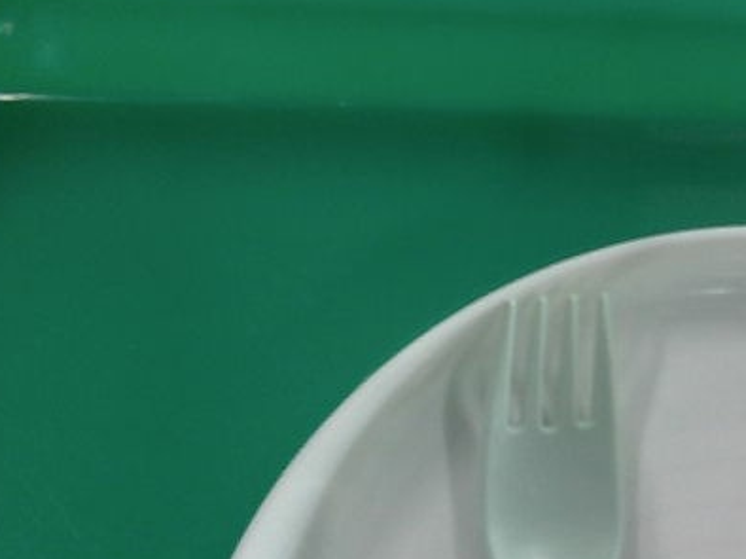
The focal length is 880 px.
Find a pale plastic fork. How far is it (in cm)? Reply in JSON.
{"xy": [553, 504], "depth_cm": 15.3}
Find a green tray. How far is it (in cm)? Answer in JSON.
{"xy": [213, 152], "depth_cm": 16.1}
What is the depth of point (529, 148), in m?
0.161
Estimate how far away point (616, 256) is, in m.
0.141
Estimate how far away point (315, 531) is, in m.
0.147
